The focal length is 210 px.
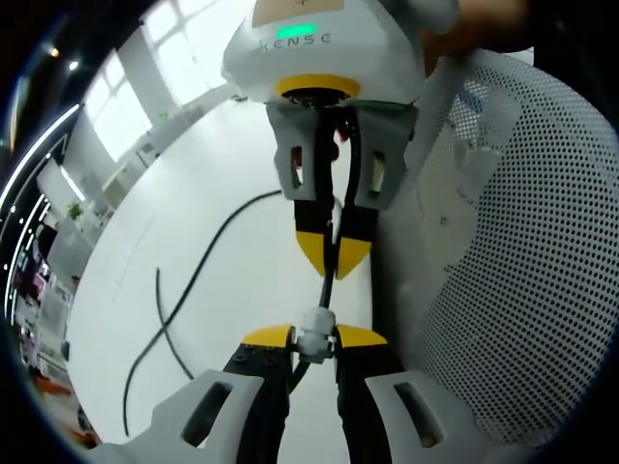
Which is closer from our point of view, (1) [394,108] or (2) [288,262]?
(1) [394,108]

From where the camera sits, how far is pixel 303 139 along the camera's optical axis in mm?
107

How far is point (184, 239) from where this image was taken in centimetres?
35.2

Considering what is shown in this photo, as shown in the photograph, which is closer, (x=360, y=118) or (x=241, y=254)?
(x=360, y=118)

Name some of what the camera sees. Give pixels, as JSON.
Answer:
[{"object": "white cable gland", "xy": [315, 333]}, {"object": "black cable", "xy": [327, 289]}]

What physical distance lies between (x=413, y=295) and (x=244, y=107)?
4.133 ft

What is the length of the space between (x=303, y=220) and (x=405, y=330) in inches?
5.91

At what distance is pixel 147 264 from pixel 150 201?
1.139ft

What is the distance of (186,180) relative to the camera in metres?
0.535

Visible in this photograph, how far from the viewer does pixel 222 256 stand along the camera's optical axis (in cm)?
29.5

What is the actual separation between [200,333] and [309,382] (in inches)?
6.26

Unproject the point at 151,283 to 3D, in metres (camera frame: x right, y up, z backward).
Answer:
(-0.317, -0.097, -0.302)

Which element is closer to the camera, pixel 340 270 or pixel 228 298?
pixel 340 270

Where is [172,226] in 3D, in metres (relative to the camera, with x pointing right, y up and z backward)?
(-0.325, 0.018, -0.395)

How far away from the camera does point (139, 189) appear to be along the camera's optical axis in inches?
28.04

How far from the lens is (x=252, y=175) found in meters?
0.421

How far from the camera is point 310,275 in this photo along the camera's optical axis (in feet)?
0.786

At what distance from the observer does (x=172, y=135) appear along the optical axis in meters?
1.138
